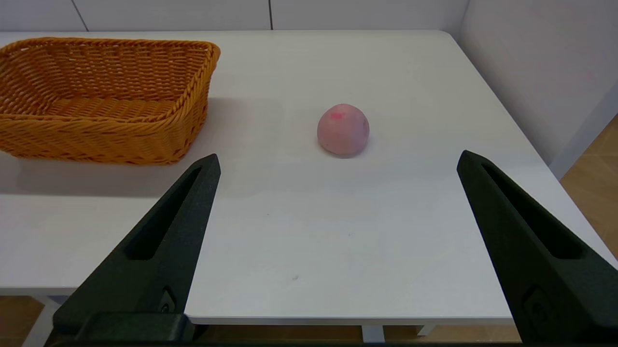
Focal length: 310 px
Measure the width of the pale pink peach from the image.
62 mm
Given the orange-brown wicker basket and the pale pink peach, return the one farther from the camera.
the orange-brown wicker basket
